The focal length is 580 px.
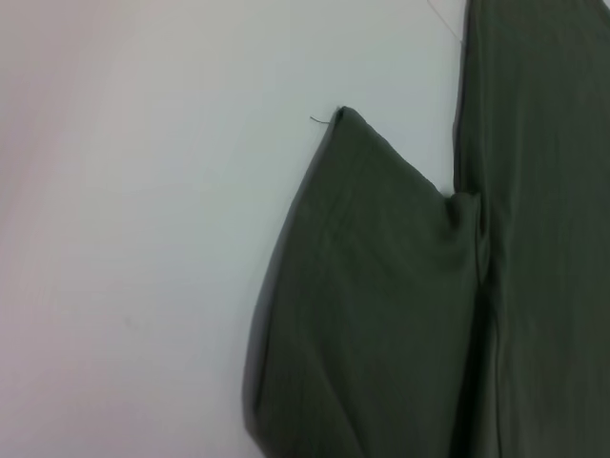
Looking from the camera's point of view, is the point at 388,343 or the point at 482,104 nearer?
the point at 388,343

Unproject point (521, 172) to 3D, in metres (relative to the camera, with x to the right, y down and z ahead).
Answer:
(0.137, -0.037, 0.358)

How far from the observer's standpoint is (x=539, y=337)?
0.313 metres

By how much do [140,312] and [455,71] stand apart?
254 mm

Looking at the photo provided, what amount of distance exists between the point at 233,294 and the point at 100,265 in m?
0.044

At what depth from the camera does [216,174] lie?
0.634 feet

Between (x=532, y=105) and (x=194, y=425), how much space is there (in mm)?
338

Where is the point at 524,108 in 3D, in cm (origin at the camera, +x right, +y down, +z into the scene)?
(15.2, -8.4, 39.3)

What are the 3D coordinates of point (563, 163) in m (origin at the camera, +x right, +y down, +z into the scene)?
(0.189, -0.049, 0.417)

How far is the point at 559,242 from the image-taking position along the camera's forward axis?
0.371 meters

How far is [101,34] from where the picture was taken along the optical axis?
6.99 inches

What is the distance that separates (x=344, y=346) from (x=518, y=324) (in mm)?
132

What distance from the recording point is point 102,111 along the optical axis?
0.170 meters

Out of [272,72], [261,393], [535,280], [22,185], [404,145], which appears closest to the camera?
[22,185]

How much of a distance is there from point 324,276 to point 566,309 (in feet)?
0.666

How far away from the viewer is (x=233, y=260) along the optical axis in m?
0.188

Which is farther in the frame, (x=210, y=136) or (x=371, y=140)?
(x=371, y=140)

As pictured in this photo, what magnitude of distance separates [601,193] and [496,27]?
0.524 ft

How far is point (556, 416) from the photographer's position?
302mm

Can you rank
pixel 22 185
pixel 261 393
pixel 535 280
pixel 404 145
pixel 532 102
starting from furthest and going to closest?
pixel 532 102 → pixel 535 280 → pixel 404 145 → pixel 261 393 → pixel 22 185

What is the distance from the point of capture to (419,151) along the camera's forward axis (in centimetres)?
28.8

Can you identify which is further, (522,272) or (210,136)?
(522,272)

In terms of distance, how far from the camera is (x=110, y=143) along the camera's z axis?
0.169 meters
